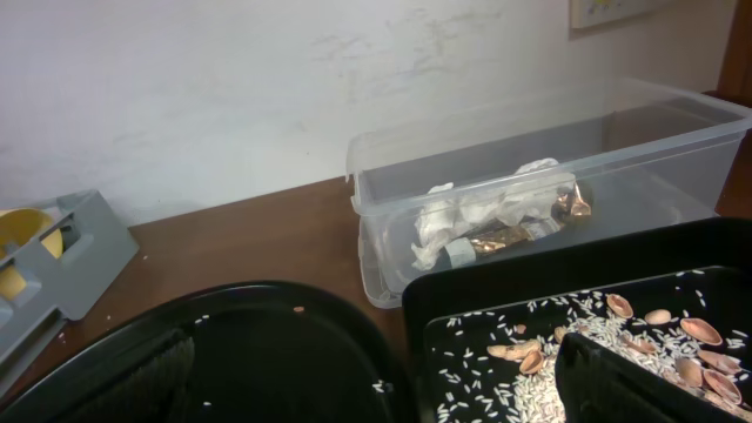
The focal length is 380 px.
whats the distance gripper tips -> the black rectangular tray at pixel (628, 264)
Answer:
11.4 inches
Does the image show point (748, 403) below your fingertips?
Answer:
yes
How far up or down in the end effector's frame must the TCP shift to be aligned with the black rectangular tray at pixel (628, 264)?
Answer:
down: 3.7 inches
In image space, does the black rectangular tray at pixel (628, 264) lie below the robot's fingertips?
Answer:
no
